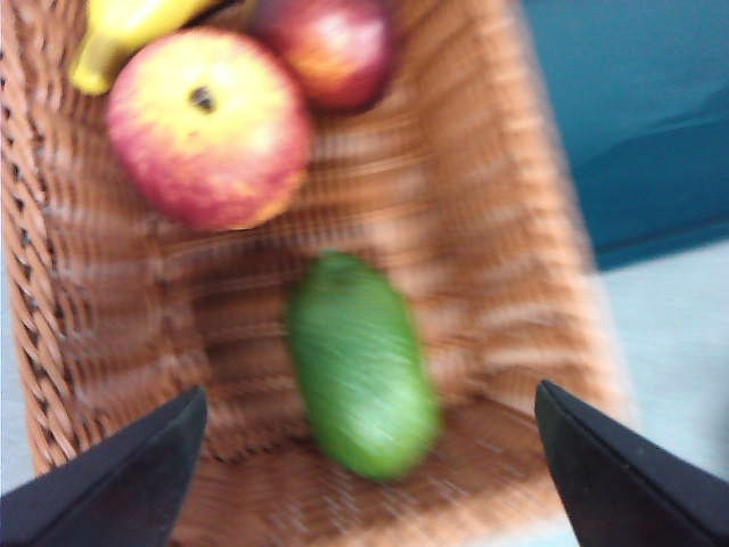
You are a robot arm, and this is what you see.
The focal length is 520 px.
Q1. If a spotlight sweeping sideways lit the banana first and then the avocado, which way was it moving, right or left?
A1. Right

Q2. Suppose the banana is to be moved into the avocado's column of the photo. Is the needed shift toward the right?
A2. Yes

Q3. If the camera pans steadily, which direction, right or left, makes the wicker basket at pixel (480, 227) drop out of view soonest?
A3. Left

